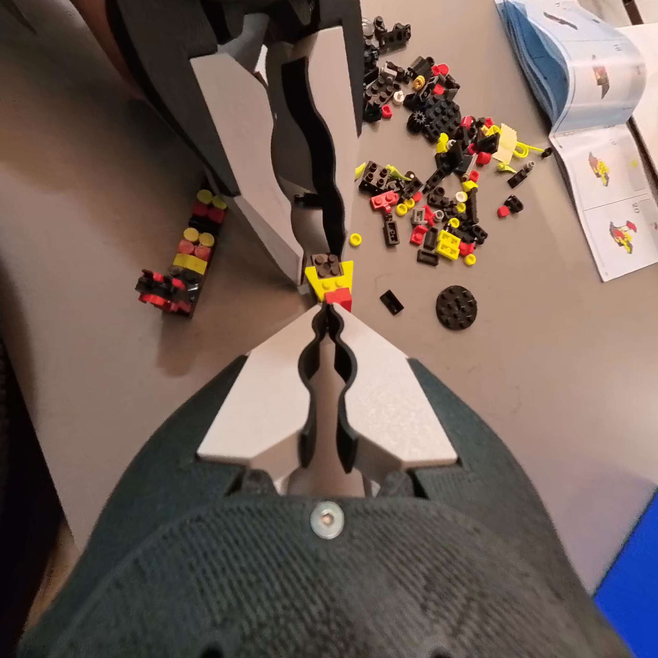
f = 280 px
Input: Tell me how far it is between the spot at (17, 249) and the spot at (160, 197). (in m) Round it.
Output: About 0.07 metres.
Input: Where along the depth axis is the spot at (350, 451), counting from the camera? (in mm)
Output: About 74 millimetres.
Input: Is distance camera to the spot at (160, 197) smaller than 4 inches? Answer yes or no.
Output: No.
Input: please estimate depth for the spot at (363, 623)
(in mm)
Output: About 39 millimetres.
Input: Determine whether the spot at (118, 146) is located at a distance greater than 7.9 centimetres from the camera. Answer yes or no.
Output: Yes.
